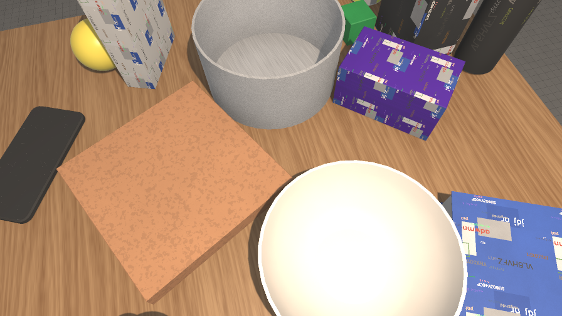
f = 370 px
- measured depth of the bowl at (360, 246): 373 mm.
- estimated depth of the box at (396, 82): 396 mm.
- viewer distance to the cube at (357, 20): 483 mm.
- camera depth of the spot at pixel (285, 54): 502 mm.
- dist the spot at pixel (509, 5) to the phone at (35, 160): 556 mm.
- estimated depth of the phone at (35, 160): 423 mm.
